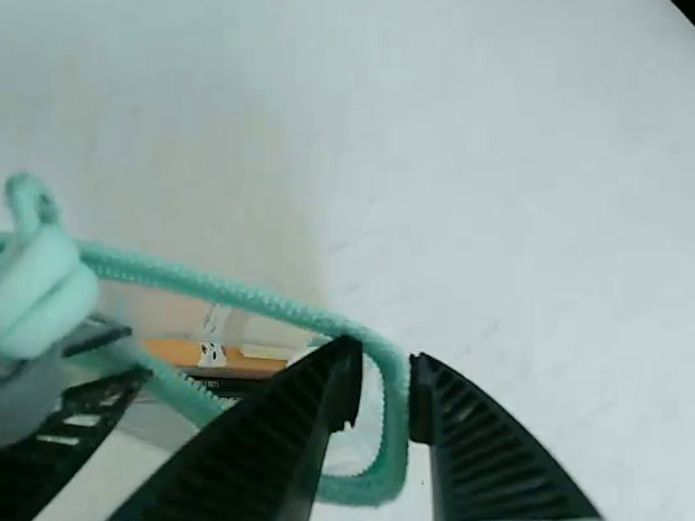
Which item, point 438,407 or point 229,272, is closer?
point 438,407

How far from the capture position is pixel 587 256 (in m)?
0.286

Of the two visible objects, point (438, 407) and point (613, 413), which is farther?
point (613, 413)

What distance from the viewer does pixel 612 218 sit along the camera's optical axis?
0.286m

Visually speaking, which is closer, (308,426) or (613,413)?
(308,426)

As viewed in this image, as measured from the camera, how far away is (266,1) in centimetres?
27.8

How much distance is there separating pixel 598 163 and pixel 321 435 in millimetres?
229

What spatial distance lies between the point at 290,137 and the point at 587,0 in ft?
0.514

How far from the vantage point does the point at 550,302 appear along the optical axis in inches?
11.26

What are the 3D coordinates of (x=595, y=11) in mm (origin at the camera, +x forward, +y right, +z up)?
(283, 119, 119)

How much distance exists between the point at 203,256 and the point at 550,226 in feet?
0.546

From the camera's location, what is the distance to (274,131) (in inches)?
10.98

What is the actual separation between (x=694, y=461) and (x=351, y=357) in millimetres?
247

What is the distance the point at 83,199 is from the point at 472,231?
18.1 centimetres

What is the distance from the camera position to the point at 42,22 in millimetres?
271

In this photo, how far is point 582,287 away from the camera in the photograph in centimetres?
28.6

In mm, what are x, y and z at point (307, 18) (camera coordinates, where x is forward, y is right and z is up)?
(279, -19, 113)

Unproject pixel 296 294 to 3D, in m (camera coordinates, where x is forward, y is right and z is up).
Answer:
(0.279, -0.024, -0.016)

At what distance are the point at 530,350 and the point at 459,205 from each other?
0.079 meters

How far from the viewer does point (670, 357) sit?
28.9 cm

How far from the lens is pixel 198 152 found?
10.89 inches
